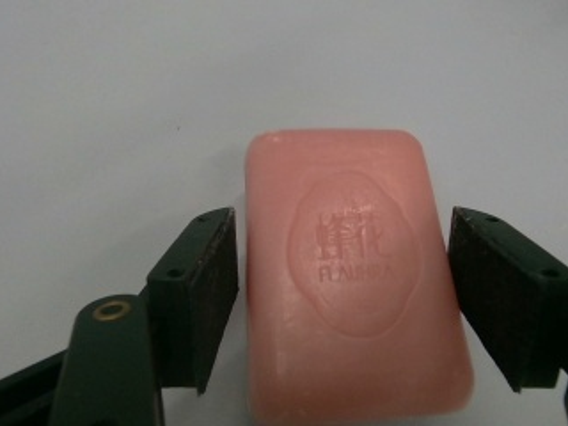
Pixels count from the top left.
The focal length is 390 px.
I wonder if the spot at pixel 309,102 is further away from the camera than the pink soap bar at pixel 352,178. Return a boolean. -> True
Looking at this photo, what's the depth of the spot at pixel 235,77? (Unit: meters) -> 0.151 meters.
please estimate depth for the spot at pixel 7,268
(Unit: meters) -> 0.118 meters.
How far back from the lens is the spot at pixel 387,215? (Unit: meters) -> 0.081 meters.
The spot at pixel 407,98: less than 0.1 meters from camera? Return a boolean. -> False
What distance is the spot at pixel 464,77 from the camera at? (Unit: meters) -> 0.156 meters.
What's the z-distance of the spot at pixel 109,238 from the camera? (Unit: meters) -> 0.123 meters.
